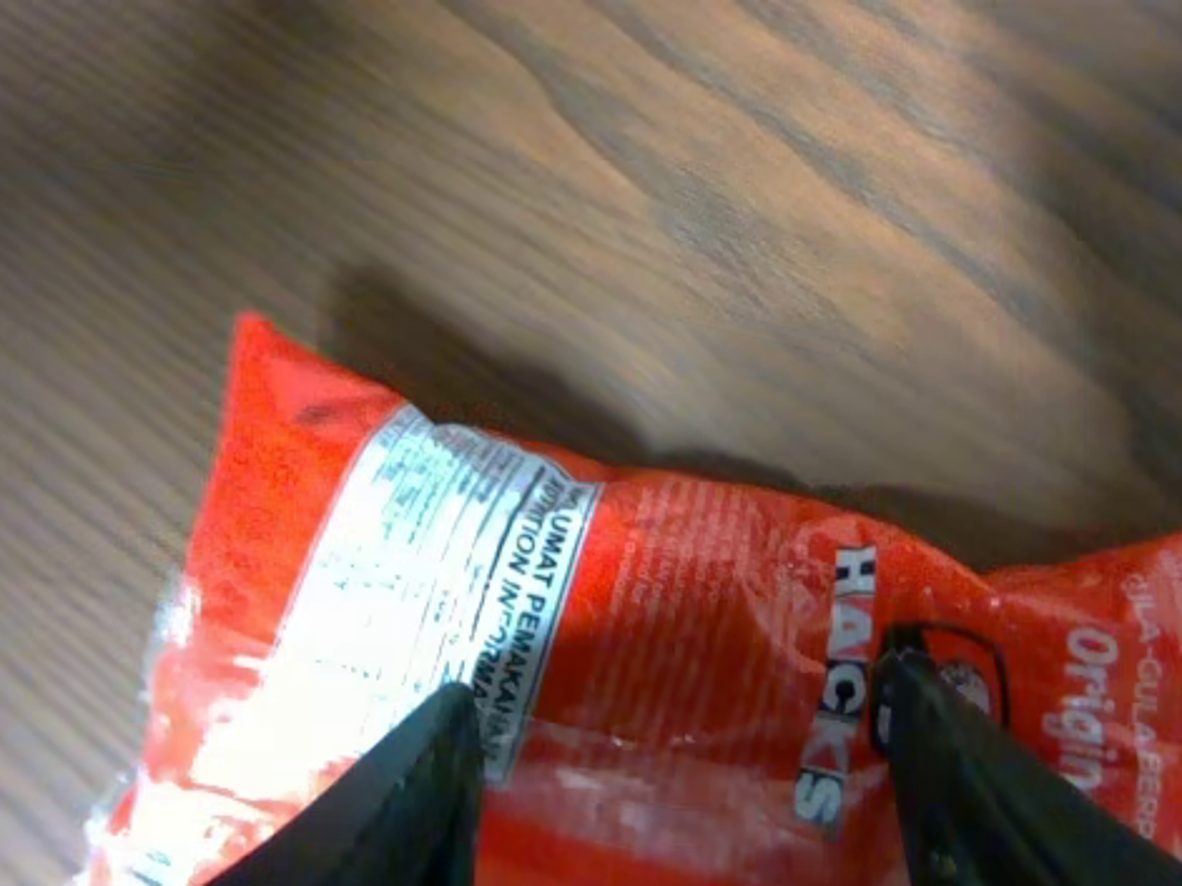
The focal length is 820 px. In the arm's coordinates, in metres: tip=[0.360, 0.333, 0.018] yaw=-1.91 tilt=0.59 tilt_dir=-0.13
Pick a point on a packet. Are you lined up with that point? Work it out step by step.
Packet: at (656, 606)
Going straight down, the gripper lands at: (666, 747)
Offset right in the image ≈ -0.001 m
Offset up in the image ≈ 0.017 m
Image right, in the arm's axes = (cos(yaw), sin(yaw)) = (cos(-1.91), sin(-1.91)) = (-0.333, -0.943)
Image up, in the arm's axes = (-sin(yaw), cos(yaw)) = (0.943, -0.333)
Move = offset right · image right + offset up · image up = -0.001 · (-0.333, -0.943) + 0.017 · (0.943, -0.333) = (0.016, -0.005) m
New position = tip + move = (0.360, 0.333) + (0.016, -0.005) = (0.376, 0.328) m
Length of the move = √(0.016² + (-0.005)²) = 0.017 m
Lined up (within 0.02 m)? 0.017 < 0.02, so yes
